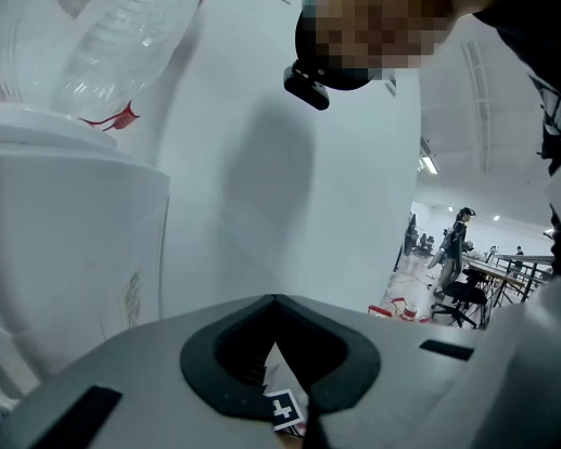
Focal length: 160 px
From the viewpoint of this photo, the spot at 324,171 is 0.387 meters away.
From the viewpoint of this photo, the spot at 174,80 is 0.189 meters away.
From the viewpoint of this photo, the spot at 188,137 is 0.233 meters away.
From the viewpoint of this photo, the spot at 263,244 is 0.356 meters away.
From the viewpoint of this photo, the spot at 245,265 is 0.348 meters away.
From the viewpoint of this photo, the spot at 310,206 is 0.393 meters away.
